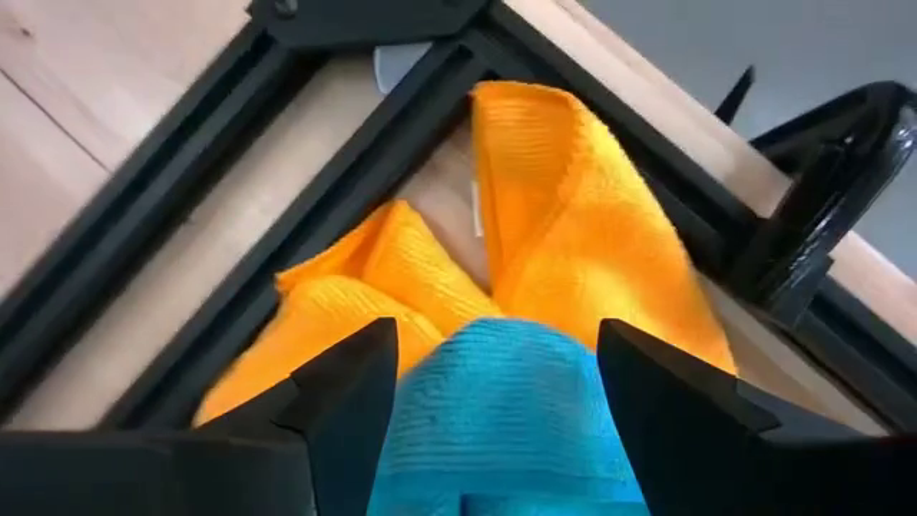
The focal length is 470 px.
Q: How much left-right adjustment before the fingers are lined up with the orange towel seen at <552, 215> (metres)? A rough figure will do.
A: right by 0.02
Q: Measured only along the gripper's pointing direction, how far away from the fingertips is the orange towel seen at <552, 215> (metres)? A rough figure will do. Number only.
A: 0.05
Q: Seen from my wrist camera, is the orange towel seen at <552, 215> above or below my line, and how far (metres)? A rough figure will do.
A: up by 0.02
